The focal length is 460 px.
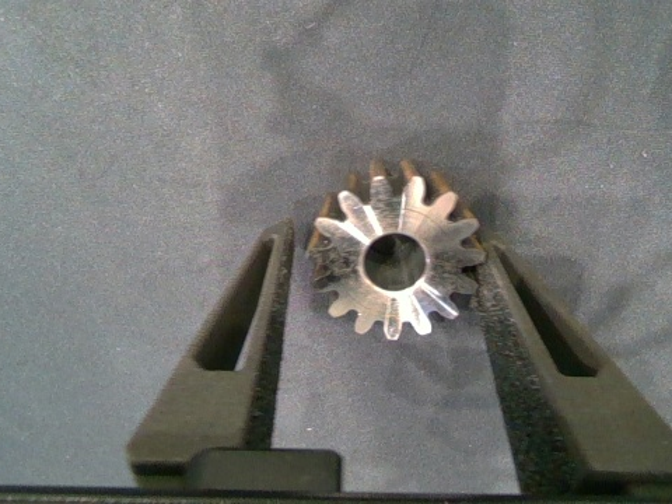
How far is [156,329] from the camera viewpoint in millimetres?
149

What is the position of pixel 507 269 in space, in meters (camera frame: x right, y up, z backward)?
(0.040, -0.004, -0.106)

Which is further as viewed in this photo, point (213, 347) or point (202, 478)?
point (213, 347)

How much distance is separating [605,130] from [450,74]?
0.045 meters

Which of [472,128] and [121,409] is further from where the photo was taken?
[121,409]

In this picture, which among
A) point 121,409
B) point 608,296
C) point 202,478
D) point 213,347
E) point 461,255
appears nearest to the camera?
point 202,478

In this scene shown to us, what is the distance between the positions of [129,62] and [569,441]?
129 millimetres

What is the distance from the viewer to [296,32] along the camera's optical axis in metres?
0.114

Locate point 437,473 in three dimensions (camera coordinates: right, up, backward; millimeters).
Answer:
(37, -82, -166)

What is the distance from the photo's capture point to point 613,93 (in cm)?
11.6

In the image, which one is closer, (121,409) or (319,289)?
(319,289)

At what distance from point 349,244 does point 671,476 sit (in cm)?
7.4

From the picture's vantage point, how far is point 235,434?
0.066m

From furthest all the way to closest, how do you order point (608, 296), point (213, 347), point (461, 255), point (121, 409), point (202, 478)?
point (121, 409), point (608, 296), point (461, 255), point (213, 347), point (202, 478)

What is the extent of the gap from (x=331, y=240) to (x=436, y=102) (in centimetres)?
4.6

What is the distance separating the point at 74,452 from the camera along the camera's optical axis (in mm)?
170

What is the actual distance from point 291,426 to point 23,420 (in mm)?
99

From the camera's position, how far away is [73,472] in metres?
0.174

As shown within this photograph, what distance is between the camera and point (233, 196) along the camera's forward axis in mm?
131

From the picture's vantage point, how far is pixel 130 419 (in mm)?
163

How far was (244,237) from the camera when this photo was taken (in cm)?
13.5

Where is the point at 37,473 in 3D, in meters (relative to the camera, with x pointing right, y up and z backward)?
(-0.115, -0.086, -0.175)

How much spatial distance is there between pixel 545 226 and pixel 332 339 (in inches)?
2.88
